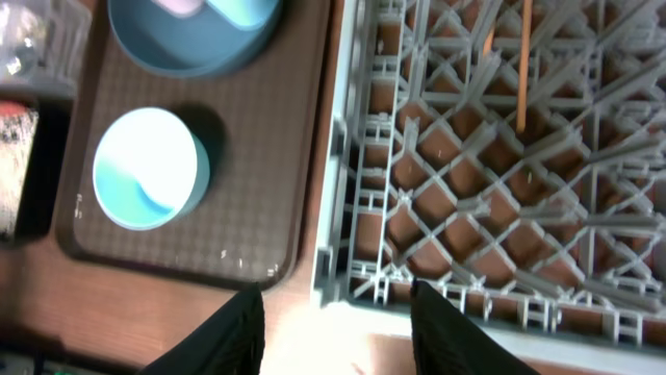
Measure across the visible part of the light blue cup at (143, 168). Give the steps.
Physical size ~ 12.2 cm
Opposite edges: (96, 193), (199, 141)
Size in pixels = sqrt((199 - 96)**2 + (193 - 141)**2) = 115 px
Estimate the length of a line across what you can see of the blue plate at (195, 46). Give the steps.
Physical size ~ 16.5 cm
Opposite edges: (116, 38), (266, 39)
Size in pixels = sqrt((266 - 116)**2 + (39 - 38)**2) = 150 px
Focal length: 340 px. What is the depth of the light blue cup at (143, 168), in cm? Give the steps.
Depth = focal length * physical size / size in pixels = 340 * 12.2 / 115 = 36.1 cm
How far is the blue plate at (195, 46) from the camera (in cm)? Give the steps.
Depth = focal length * physical size / size in pixels = 340 * 16.5 / 150 = 37.4 cm
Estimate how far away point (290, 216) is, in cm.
34.8
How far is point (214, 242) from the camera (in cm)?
36.2
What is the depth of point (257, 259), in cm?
35.0
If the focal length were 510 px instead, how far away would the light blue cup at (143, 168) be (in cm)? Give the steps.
Depth = focal length * physical size / size in pixels = 510 * 12.2 / 115 = 54.1 cm
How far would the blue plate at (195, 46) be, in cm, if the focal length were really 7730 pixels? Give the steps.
Depth = focal length * physical size / size in pixels = 7730 * 16.5 / 150 = 850.3 cm
